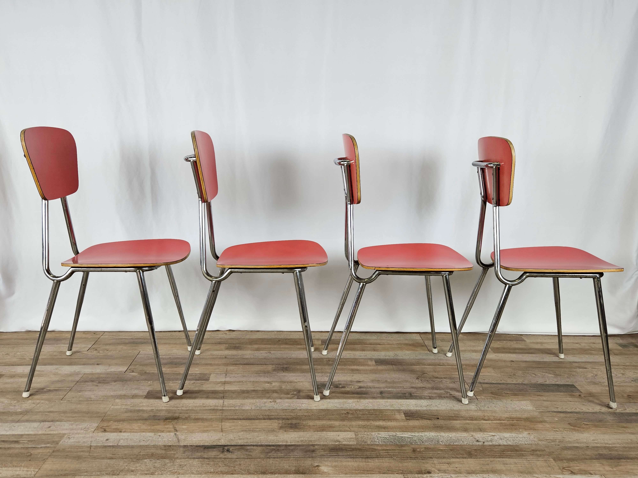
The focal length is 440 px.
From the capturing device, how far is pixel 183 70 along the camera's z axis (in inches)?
81.5

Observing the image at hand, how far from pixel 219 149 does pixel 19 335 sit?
137cm

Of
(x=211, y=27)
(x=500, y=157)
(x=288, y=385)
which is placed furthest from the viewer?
(x=211, y=27)

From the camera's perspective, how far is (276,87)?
2.09 meters

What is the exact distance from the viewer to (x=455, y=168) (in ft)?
7.09

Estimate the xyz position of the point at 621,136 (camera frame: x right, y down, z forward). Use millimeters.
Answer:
(1469, -499, 2117)

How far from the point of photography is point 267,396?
64.4 inches

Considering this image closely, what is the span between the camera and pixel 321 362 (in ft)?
6.31

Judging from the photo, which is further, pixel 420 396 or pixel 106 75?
pixel 106 75

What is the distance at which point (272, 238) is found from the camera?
2219 millimetres

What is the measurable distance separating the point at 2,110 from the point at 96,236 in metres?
0.72

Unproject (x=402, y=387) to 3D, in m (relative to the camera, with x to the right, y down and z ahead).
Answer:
(0.33, 0.58, 1.71)

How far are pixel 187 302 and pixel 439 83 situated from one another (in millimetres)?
1665

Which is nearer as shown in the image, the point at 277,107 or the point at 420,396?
the point at 420,396

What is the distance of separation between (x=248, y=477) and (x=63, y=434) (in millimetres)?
651

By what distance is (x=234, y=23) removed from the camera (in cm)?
202

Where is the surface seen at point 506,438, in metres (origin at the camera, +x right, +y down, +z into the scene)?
(0.60, 0.64, 1.39)

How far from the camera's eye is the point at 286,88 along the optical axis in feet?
6.85

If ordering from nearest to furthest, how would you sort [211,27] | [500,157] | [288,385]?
[500,157] → [288,385] → [211,27]

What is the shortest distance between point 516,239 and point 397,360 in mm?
896

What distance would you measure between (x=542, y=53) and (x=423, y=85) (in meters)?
0.56

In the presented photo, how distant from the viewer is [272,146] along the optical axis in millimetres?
2146
